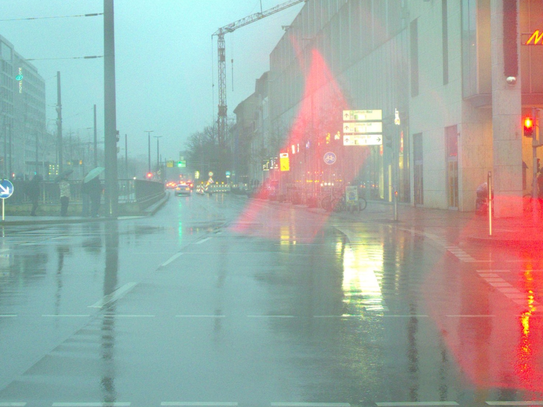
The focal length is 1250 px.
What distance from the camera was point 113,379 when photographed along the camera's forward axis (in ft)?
30.1

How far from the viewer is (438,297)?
186ft

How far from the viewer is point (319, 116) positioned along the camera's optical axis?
56875 mm

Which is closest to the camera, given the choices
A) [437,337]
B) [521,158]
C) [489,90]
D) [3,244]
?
[3,244]

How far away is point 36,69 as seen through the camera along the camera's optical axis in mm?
39233

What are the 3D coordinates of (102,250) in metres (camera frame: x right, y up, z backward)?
(-6.00, -1.66, -44.52)

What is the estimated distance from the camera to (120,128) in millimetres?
45606

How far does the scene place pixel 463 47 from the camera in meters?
52.7

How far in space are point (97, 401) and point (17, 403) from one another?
1.70 ft

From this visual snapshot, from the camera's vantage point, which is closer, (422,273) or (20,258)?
(20,258)

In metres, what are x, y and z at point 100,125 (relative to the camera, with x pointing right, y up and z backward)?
(-5.41, 2.44, -39.49)

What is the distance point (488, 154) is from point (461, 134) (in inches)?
213

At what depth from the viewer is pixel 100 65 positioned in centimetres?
3959

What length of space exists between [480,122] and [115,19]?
15.5m

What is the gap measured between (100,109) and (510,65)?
15144mm

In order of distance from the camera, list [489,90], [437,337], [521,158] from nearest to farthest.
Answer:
[521,158] → [489,90] → [437,337]

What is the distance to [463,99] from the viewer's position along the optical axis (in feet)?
173

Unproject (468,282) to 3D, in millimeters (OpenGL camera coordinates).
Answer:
(8020, -3195, -51237)

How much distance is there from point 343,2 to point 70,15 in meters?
19.8

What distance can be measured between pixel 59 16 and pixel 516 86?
16.6 metres

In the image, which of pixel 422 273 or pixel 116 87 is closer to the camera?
pixel 116 87

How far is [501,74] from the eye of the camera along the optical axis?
48.5 m
